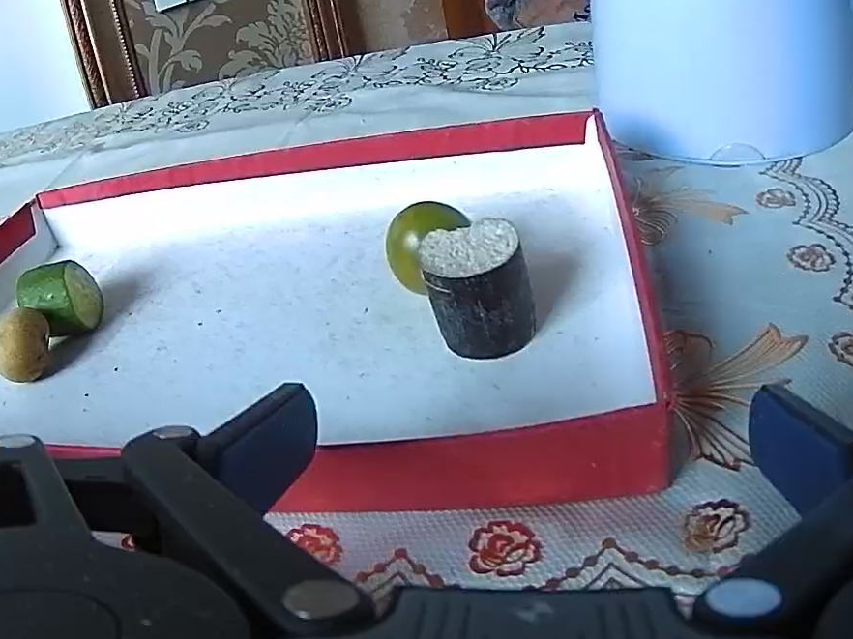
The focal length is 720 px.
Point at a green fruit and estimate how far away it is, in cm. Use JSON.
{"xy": [422, 217], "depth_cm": 25.0}
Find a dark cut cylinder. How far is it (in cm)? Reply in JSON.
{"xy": [470, 270], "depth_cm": 21.7}
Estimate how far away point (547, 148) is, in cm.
32.4
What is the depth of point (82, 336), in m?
0.268
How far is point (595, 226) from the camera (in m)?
0.293
